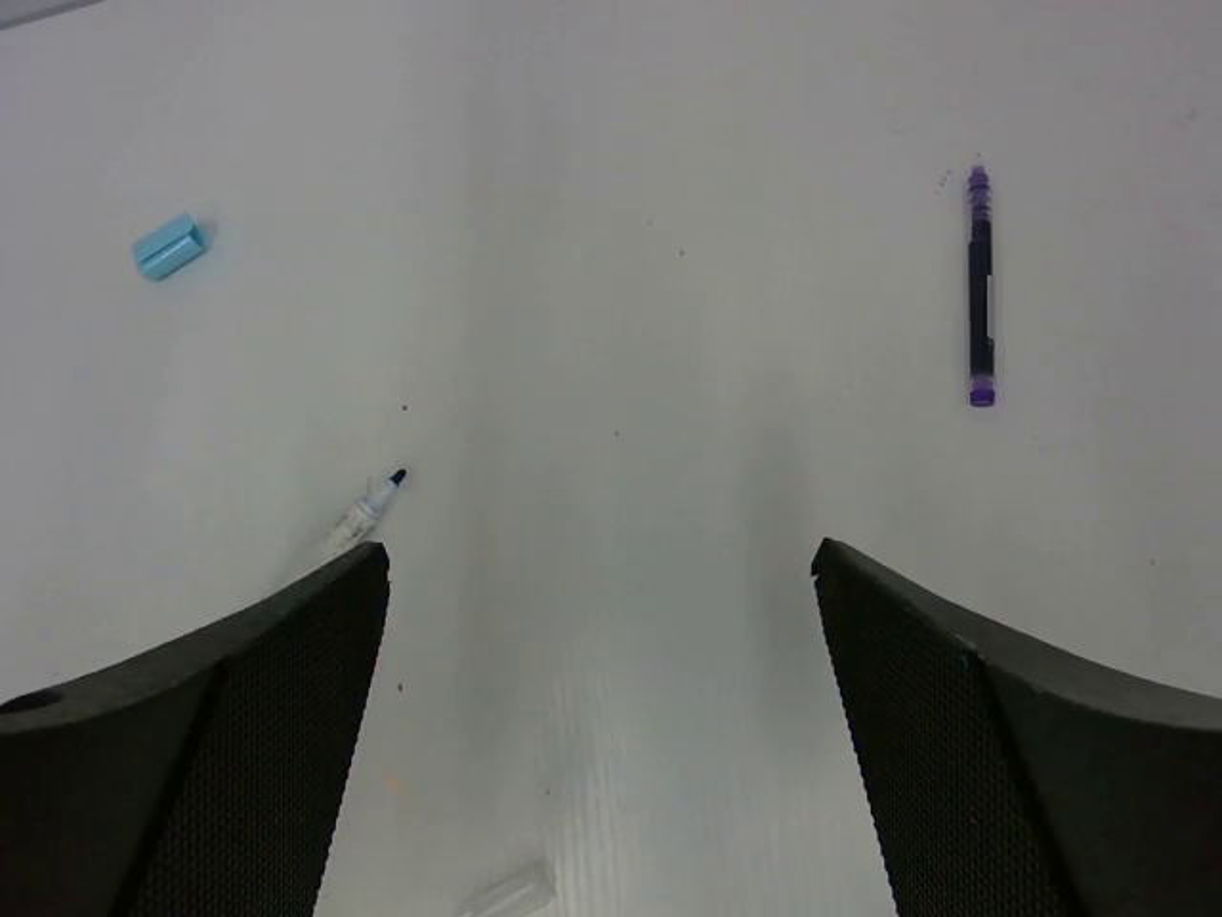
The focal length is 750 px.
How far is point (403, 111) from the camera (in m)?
0.44
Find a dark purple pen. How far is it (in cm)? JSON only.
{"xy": [982, 392], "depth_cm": 30.9}
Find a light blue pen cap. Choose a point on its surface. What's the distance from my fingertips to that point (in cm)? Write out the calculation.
Where the fingertips would meet: pixel (597, 565), depth ~ 14.9 cm
Light blue pen cap: pixel (176, 243), depth ~ 43.3 cm
Forward = object depth - fingertip depth = 43.3 - 14.9 = 28.4 cm
Right of the fingertips ~ -25.0 cm
Down from the fingertips ~ -14.8 cm
Distance = sqrt(forward**2 + right**2 + down**2) = sqrt(28.4**2 + (-25.0)**2 + (-14.8)**2) = 40.6 cm
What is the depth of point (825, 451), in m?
0.32
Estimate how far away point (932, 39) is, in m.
0.37
